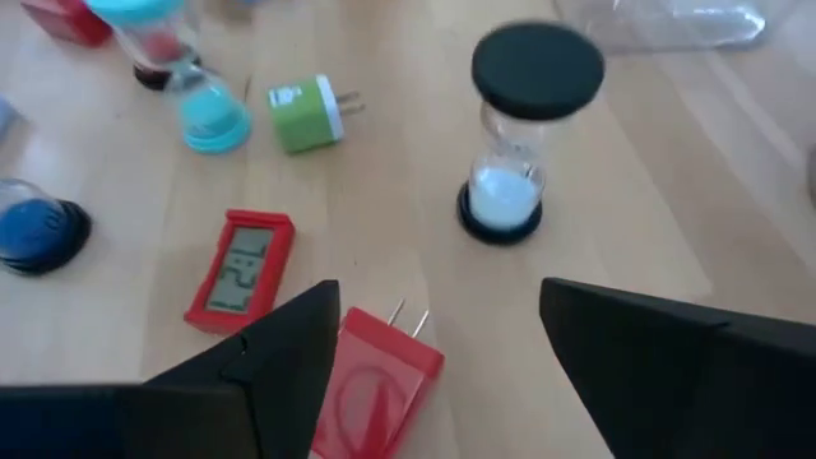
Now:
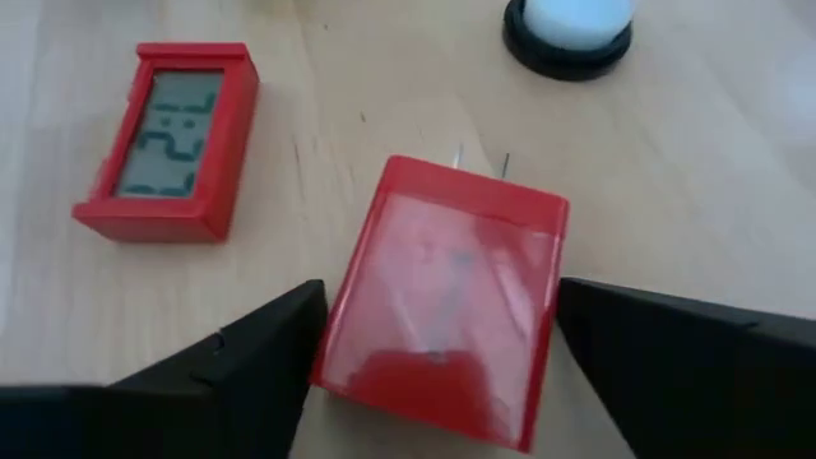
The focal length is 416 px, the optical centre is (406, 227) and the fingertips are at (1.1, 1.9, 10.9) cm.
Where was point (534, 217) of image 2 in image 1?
[420, 362]
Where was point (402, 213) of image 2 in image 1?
[353, 347]
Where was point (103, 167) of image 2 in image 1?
[200, 289]
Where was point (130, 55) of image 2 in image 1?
[221, 213]
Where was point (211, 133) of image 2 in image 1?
[261, 272]
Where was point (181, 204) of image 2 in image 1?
[240, 316]
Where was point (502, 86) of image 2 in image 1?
[451, 247]
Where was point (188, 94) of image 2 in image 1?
[251, 244]
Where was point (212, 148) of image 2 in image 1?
[261, 282]
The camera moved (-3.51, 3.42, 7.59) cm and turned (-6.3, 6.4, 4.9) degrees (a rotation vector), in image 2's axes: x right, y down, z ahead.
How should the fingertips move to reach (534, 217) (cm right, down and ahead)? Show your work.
In image 1: (420, 362)
Lens distortion: small
Without the rotation = (420, 362) rotated by (6.3, -6.4, -4.9) degrees = (383, 313)
Shift in x = 383 − 534 = -151 px
Pixels from centre = 383 − 406 = -23 px
Depth = (focal length × move right − pixels from centre × move ahead) / shift = (416 × (-3.51) − (-23) × 7.59) / (-151) = (-1460.16 − (-174.57)) / (-151) = -1285.59 / (-151) = 8.5 cm
Right of the camera = (x − centre x) × depth / focal length = (534 − 406) × 8.5 / 416 = 2.6 cm
Down from the camera = (y − centre y) × depth / focal length = (217 − 227) × 8.5 / 416 = -0.2 cm
From the fingertips = (right, down, depth) − fingertips = (2.6, -0.2, 8.5) − (1.1, 1.9, 10.9) = (1.5, -2.1, -2.4) cm
Is that point where the fingertips would close? no
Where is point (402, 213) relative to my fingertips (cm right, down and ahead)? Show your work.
In image 1: (353, 347)
Lens distortion: small
Without the rotation = (353, 347) rotated by (6.3, -6.4, -4.9) degrees = (315, 307)
Shift in y = 307 − 213 = 94 px
Pixels from centre = 307 − 227 = 80 px
Depth = (focal length × move down − pixels from centre × move ahead) / shift = (416 × 3.42 − 80 × 7.59) / 94 = (1422.72 − 607.2) / 94 = 815.52 / 94 = 8.7 cm
Right of the camera = (x − centre x) × depth / focal length = (402 − 406) × 8.7 / 416 = -0.1 cm
Down from the camera = (y − centre y) × depth / focal length = (213 − 227) × 8.7 / 416 = -0.3 cm
From the fingertips = (right, down, depth) − fingertips = (-0.1, -0.3, 8.7) − (1.1, 1.9, 10.9) = (-1.2, -2.2, -2.2) cm
Is that point where the fingertips would close? no
